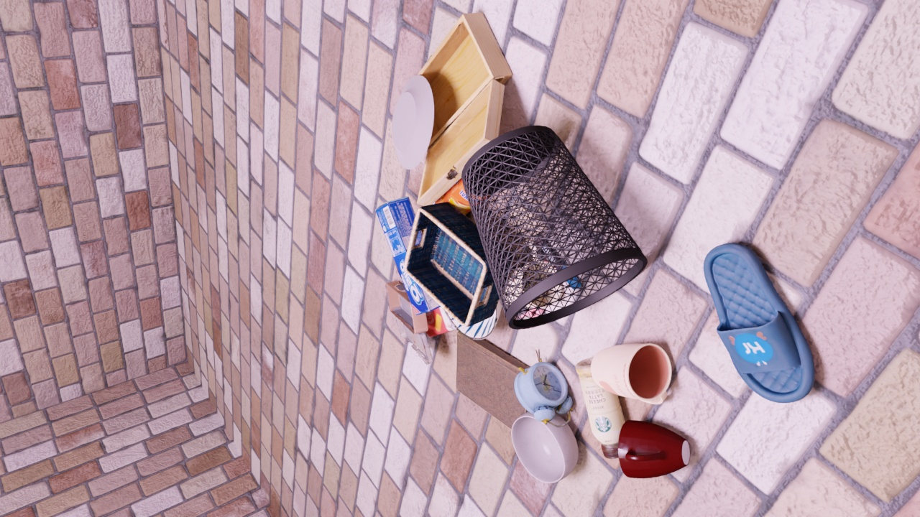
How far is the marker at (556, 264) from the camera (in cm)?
111.0
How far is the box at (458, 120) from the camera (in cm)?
116.0
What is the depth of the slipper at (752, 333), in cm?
83.7
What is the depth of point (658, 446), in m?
0.948
